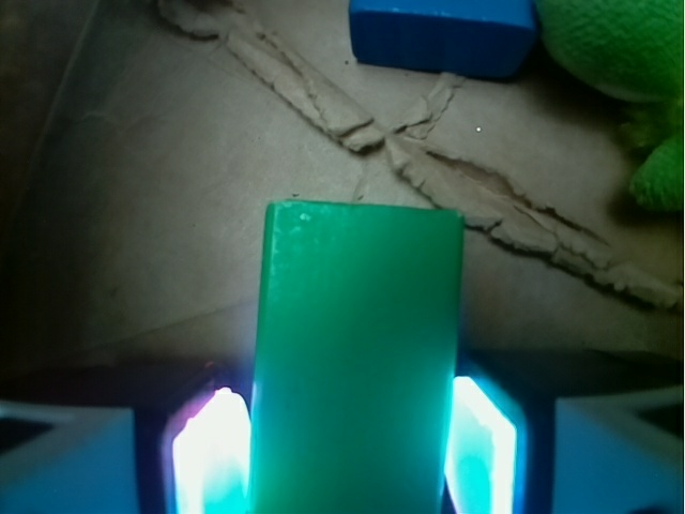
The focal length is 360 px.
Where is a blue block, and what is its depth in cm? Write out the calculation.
Pixel: (472, 38)
Opposite edges: (351, 39), (535, 39)
Span in pixels = 535 - 351 = 184 px
True span ≈ 3.1 cm
Depth = focal length × true span / span in pixels = 360 × 3.1 / 184 = 6.1 cm
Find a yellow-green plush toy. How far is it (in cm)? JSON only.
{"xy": [622, 45], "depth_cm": 4.3}
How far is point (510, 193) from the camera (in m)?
0.066
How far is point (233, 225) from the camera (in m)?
0.071
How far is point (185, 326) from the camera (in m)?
0.071
